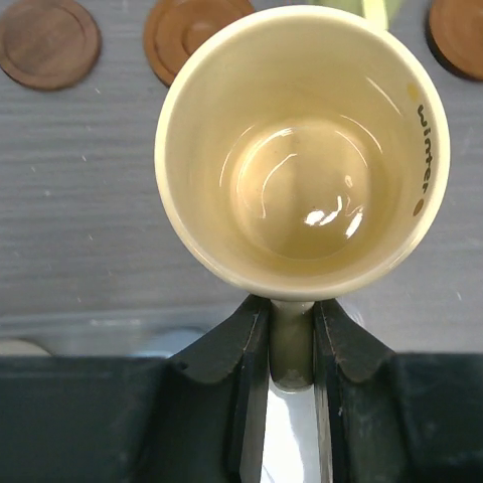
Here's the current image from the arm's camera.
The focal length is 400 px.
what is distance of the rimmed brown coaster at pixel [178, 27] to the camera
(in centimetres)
35.6 cm
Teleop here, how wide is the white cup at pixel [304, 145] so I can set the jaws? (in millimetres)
75 mm
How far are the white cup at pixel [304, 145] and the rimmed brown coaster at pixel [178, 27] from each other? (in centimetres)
29.2 cm
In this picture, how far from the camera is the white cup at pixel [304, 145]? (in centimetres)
14.0 cm
